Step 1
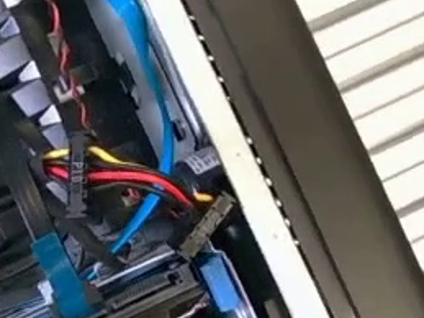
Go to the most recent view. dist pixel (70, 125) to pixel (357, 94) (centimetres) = 21.3
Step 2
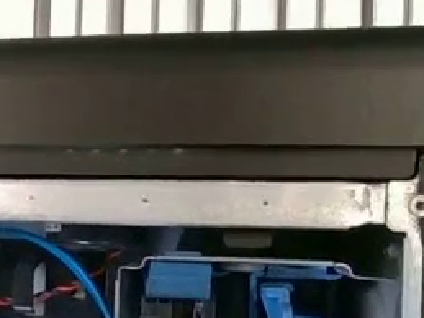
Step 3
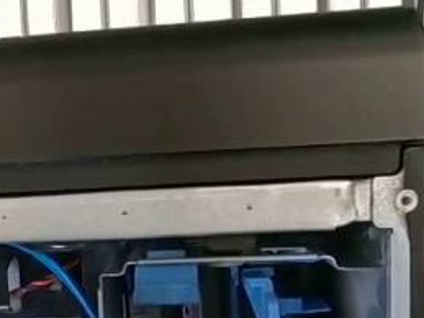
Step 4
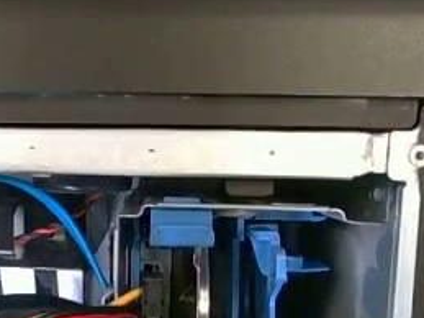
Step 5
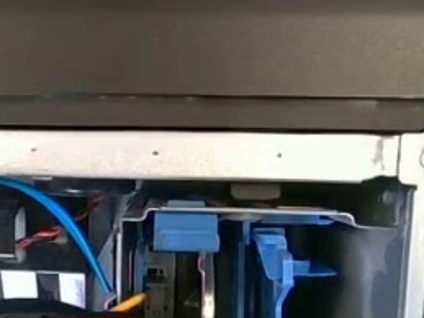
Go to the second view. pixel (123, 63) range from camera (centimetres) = 15.8
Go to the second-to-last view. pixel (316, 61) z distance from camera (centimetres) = 15.5
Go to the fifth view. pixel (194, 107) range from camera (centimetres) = 15.0
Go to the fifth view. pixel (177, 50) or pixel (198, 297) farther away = pixel (198, 297)
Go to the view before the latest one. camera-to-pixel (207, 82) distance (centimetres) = 15.3
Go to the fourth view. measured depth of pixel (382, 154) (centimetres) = 15.8
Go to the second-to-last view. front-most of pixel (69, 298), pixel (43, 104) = pixel (43, 104)
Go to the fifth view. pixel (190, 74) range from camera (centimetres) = 14.8
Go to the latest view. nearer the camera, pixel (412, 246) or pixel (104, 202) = pixel (412, 246)
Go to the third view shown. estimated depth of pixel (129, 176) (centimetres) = 14.6
